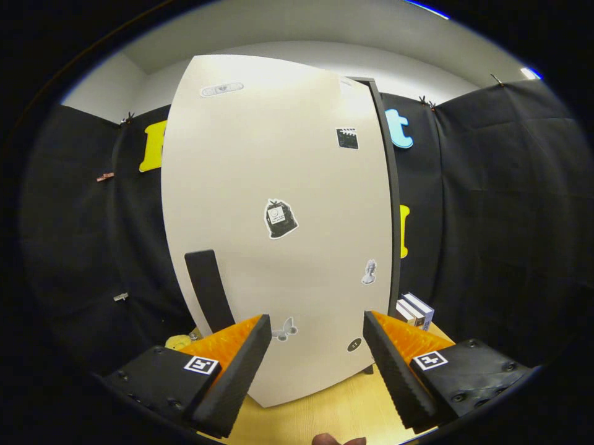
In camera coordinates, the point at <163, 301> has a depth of 75 cm.
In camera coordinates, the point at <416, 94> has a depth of 85 cm.
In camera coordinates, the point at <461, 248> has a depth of 78 cm.
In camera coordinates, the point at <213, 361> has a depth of 8 cm.
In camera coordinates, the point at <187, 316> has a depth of 77 cm.
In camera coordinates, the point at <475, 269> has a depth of 69 cm.
